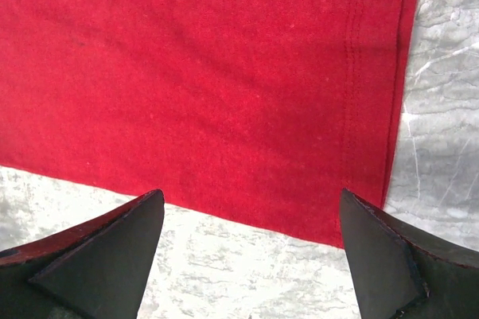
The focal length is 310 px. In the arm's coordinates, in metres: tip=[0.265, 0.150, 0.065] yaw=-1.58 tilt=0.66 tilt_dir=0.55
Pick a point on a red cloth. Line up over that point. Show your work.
Red cloth: at (235, 91)
Spot straight below the gripper: (286, 162)
Gap right in the image ≈ -0.033 m
Gap up in the image ≈ 0.044 m
Image right, in the arm's axes = (cos(yaw), sin(yaw)) = (cos(-1.58), sin(-1.58)) = (-0.009, -1.000)
Image up, in the arm's axes = (-sin(yaw), cos(yaw)) = (1.000, -0.009)
Move = gap right × image right + gap up × image up = -0.033 × (-0.009, -1.000) + 0.044 × (1.000, -0.009) = (0.044, 0.033) m
Goal = tip + move = (0.265, 0.150) + (0.044, 0.033) = (0.309, 0.183) m
Distance to move = √(0.044² + 0.033²) = 0.055 m
Lined up before the move (within 0.02 m)? 0.055 ≥ 0.02, so no
